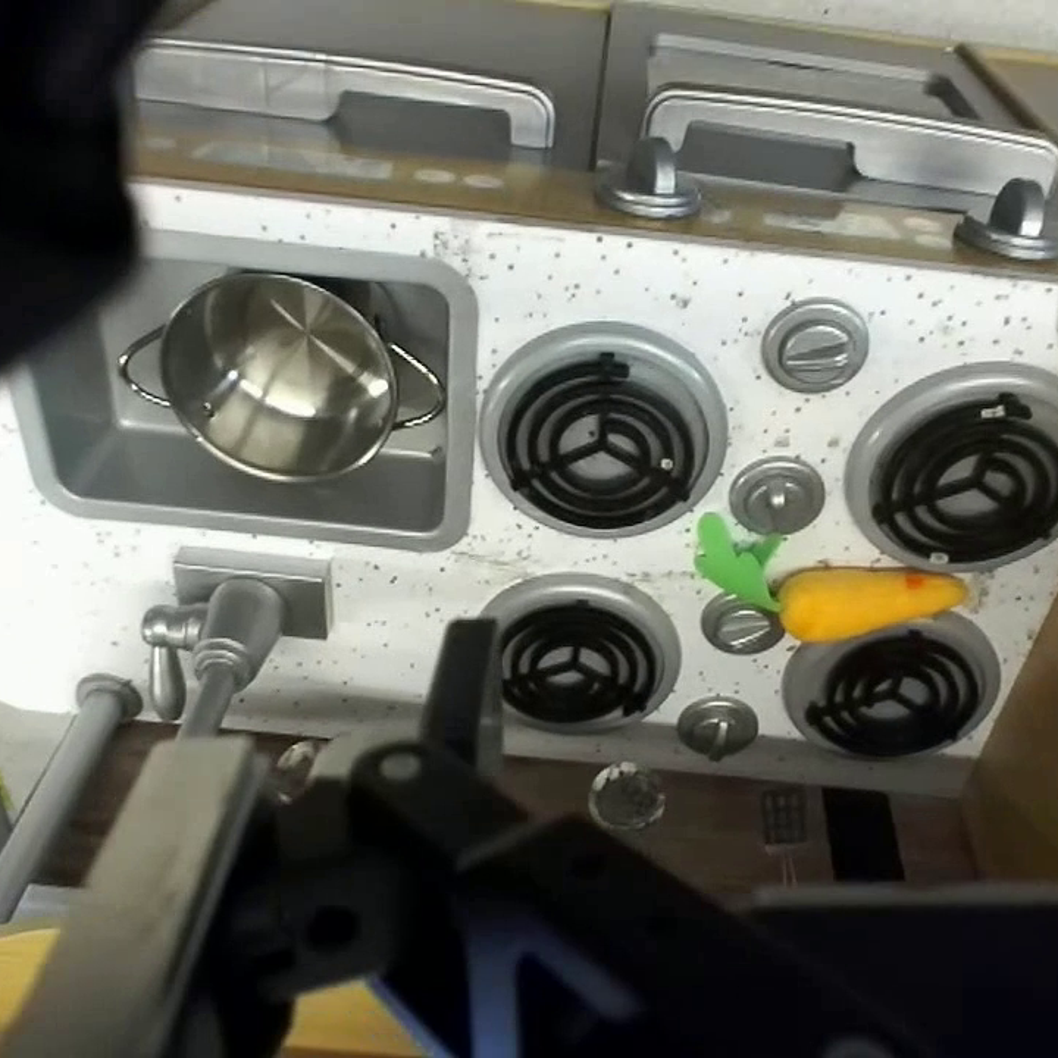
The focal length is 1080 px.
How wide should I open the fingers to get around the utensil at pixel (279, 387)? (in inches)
Close to 4.9 inches.
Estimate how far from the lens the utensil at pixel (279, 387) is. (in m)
The camera is 0.583 meters from the utensil at pixel (279, 387).
